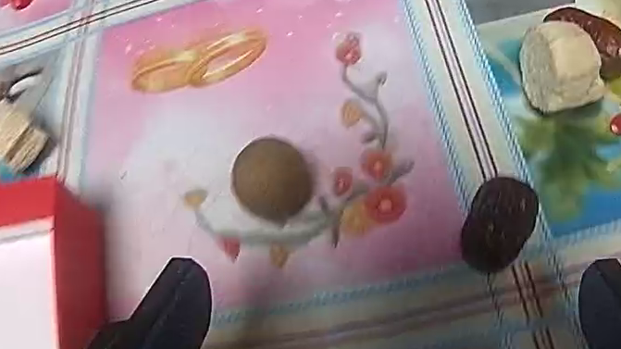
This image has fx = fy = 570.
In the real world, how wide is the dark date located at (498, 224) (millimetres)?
Roughly 18 millimetres.
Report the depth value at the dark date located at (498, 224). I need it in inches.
The depth is 5.7 inches.
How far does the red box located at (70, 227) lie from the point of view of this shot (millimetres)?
Maybe 140 millimetres.
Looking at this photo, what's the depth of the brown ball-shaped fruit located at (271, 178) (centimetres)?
Looks like 15.5 centimetres.
